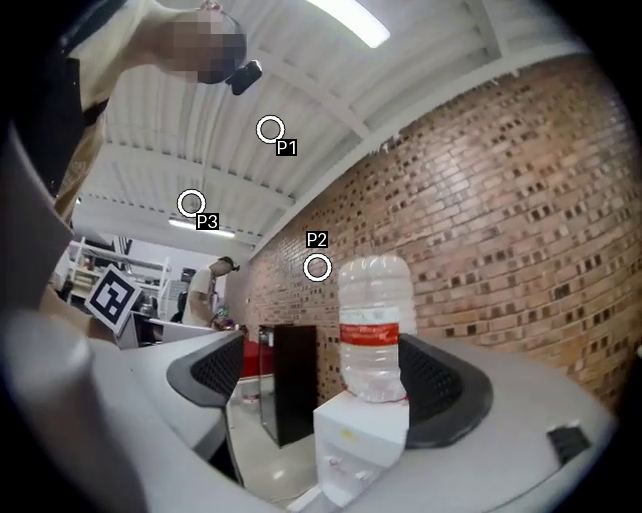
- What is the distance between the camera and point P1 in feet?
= 4.2
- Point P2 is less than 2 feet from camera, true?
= no
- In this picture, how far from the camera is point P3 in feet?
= 6.9
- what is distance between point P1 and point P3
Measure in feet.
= 6.6
